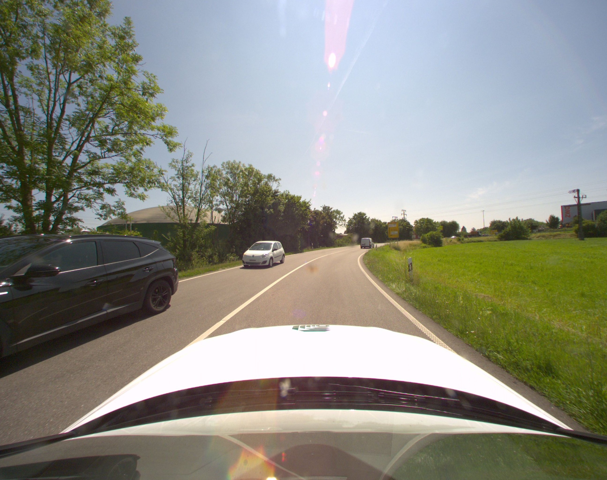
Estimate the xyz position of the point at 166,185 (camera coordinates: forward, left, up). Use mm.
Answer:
(9625, 5998, 2232)

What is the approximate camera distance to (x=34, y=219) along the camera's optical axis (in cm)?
673

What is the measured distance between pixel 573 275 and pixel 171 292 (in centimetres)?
1894

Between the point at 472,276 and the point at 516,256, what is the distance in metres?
15.0

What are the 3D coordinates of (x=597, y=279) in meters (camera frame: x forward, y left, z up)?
(10.83, -13.84, -1.91)

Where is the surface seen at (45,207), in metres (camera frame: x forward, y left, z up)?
(6.86, 7.91, 0.93)

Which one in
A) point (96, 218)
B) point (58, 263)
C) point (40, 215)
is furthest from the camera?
point (96, 218)

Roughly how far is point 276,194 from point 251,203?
4.14 m

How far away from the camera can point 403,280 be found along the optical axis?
7.06m

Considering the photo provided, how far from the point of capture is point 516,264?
17.5 m

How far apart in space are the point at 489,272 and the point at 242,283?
15382 mm

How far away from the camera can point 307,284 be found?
7.82 m

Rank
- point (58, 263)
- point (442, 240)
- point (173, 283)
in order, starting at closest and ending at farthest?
point (58, 263), point (173, 283), point (442, 240)

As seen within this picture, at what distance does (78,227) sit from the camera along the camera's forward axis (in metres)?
7.73

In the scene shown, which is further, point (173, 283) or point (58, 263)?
point (173, 283)

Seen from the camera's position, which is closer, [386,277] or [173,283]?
[173,283]

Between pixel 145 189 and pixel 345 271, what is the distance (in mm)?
9964

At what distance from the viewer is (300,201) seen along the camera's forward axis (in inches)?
1167

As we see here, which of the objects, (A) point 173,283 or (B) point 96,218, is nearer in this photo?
(A) point 173,283

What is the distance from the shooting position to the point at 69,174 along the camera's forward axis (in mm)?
6859

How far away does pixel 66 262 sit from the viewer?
3507 mm

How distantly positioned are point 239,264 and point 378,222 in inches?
2477

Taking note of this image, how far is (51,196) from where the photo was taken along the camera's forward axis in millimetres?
7576
